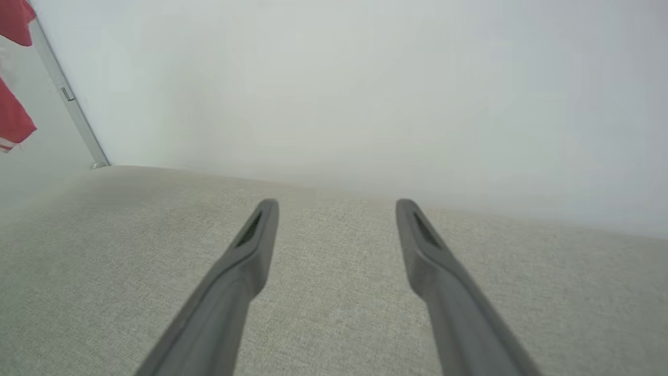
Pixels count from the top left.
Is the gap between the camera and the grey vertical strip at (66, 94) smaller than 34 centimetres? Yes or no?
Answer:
No
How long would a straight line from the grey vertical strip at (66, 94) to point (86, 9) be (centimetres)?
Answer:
27.2 centimetres
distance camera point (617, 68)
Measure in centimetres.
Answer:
37.5 centimetres
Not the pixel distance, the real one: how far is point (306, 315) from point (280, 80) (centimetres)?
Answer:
44.4 centimetres
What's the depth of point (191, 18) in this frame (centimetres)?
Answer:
56.0 centimetres
